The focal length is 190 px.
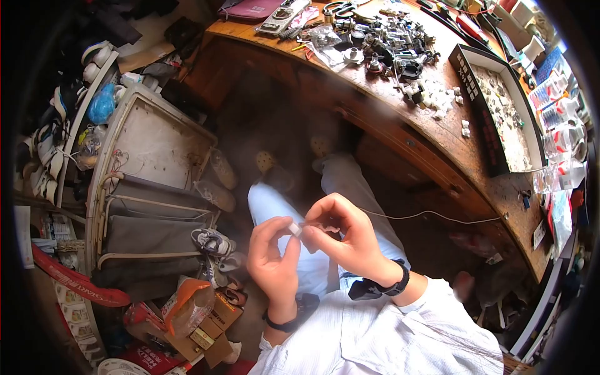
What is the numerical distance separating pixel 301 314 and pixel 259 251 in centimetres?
17.3

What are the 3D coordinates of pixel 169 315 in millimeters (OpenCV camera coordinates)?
(-652, 602, 576)

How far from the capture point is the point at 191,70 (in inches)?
30.10

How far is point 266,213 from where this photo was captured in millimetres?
545

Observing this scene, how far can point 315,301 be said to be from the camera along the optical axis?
321 mm

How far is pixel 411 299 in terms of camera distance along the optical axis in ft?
0.880

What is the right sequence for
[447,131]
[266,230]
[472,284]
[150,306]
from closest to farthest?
[266,230]
[447,131]
[150,306]
[472,284]

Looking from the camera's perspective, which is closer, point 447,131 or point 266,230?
point 266,230

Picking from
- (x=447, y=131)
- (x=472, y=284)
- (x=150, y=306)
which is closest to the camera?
(x=447, y=131)

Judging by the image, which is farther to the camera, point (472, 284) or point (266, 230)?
point (472, 284)

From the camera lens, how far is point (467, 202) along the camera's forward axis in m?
0.374

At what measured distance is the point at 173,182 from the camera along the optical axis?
0.919m

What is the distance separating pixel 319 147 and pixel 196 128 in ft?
2.337

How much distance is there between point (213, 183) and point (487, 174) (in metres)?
1.222

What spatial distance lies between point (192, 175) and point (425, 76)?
4.082ft

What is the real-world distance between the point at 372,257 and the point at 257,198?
0.411 metres

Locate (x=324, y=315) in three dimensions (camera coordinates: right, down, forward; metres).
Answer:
(0.030, 0.233, 0.293)

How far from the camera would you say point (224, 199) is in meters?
1.081

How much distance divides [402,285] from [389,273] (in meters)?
0.045

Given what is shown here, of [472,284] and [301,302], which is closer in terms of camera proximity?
[301,302]

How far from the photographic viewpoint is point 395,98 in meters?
0.304

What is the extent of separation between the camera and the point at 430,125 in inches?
11.42

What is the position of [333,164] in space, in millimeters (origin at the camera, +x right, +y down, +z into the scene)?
(72, -66, 548)
